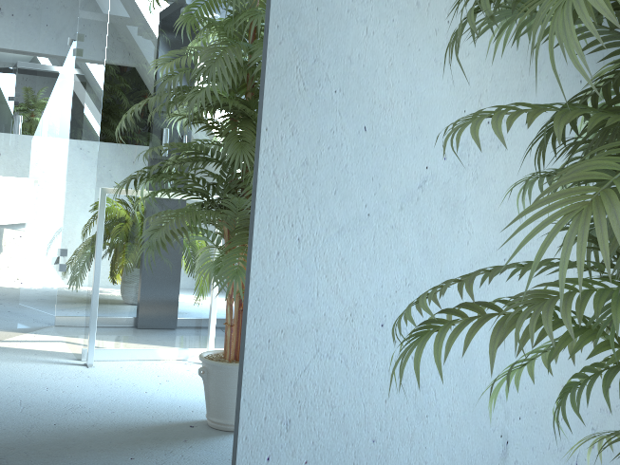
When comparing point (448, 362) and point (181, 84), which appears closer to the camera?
point (181, 84)

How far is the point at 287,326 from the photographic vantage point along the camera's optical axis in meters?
2.14

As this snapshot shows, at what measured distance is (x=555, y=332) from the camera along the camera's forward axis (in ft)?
8.16

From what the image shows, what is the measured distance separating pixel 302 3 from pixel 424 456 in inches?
49.3

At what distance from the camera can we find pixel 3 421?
6.18ft

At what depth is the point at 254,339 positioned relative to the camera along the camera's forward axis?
6.90ft

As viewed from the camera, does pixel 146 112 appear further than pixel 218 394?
No

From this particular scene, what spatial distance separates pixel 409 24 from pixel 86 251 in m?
1.02

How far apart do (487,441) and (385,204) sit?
75 centimetres

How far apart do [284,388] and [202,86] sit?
78 cm

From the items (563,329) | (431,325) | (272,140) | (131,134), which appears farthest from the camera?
(563,329)

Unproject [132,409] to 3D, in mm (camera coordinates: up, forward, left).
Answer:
(-418, 2004, 420)

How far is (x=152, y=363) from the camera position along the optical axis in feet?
6.61

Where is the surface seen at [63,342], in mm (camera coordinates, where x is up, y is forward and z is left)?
(-250, 1925, 564)

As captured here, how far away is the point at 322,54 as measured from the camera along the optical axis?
2124 mm

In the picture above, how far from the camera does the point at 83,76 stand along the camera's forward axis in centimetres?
190

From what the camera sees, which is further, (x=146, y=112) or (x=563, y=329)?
(x=563, y=329)

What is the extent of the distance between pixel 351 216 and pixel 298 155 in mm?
219

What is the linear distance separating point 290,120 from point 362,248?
15.2 inches

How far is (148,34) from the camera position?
1.95 m

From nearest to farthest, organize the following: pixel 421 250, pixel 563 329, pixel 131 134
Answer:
pixel 131 134 → pixel 421 250 → pixel 563 329

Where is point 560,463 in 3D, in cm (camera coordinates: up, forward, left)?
(-68, 253, -73)

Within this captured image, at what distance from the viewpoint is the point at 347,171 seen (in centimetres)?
218
